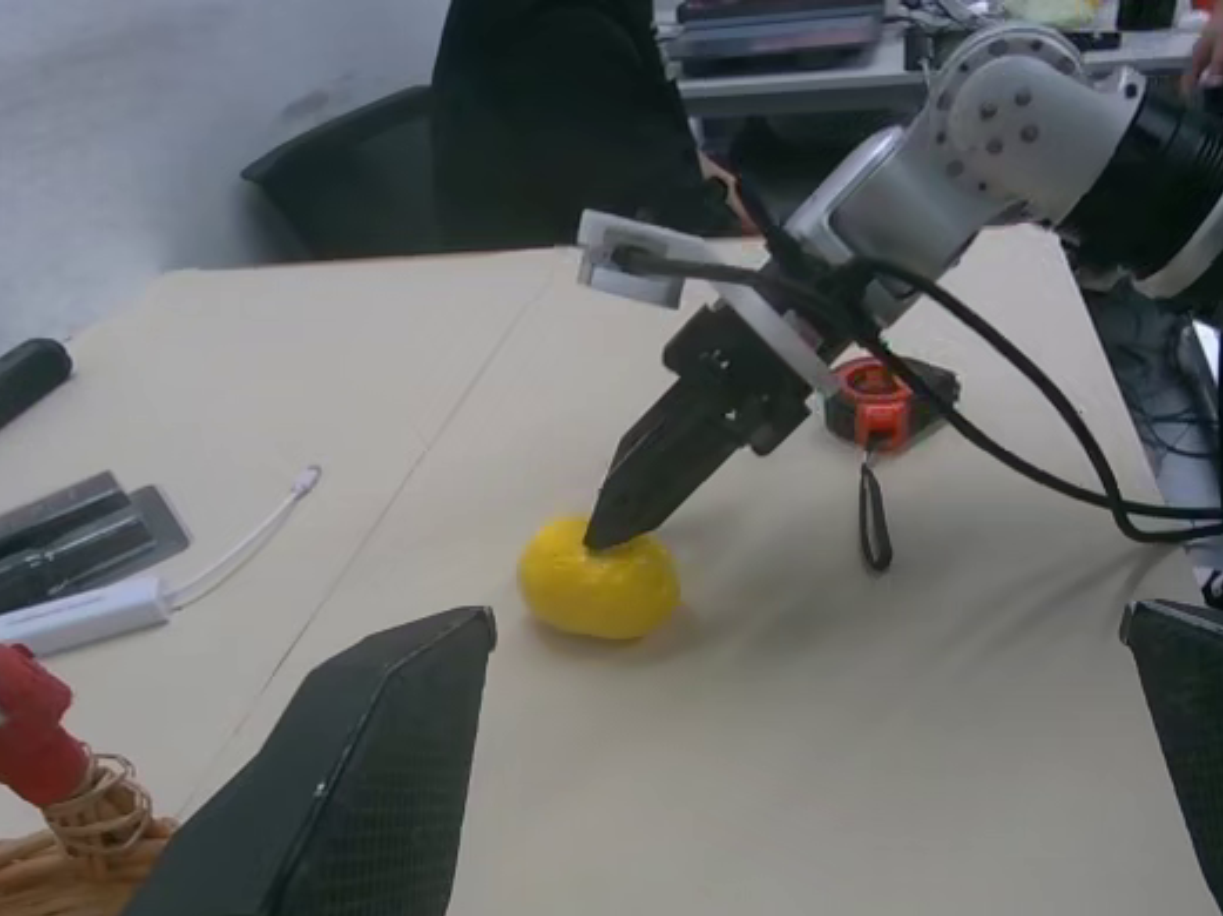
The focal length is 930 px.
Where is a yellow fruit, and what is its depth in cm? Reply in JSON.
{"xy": [618, 593], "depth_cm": 37.6}
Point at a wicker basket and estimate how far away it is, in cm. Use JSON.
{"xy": [38, 898], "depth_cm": 22.5}
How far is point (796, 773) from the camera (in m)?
0.33
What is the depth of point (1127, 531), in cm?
40.5
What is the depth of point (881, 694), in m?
0.36
